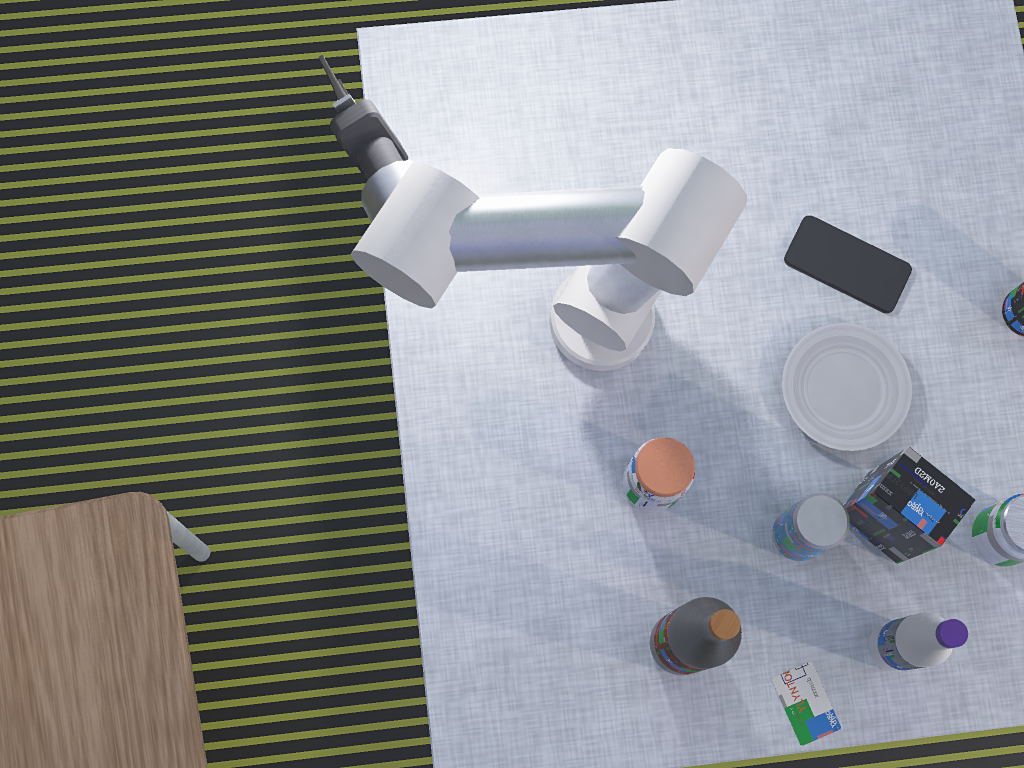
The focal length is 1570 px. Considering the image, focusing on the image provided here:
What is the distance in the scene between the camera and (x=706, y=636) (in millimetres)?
1626

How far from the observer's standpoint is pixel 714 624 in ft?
5.192

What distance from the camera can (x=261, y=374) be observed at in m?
2.566

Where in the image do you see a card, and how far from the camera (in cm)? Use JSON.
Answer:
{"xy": [806, 703], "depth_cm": 186.6}

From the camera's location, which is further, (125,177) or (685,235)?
(125,177)

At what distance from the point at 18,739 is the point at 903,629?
1098mm

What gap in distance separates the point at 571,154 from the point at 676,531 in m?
0.501

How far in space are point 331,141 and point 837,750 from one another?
1301 millimetres

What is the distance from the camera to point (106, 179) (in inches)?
103.53

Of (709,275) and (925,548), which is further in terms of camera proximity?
(709,275)

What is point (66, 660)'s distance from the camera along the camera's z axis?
2.001m

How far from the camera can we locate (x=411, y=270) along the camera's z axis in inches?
58.95

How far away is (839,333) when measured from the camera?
6.420 feet

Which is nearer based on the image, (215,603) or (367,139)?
(367,139)

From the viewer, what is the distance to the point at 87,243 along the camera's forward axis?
2.603m

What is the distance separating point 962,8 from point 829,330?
1.623 feet

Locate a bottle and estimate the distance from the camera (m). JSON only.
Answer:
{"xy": [915, 641], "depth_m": 1.728}

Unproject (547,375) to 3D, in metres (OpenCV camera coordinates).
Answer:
(0.044, -0.011, 1.943)

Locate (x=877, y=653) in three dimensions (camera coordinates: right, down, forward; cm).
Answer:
(43.2, 31.9, 185.2)
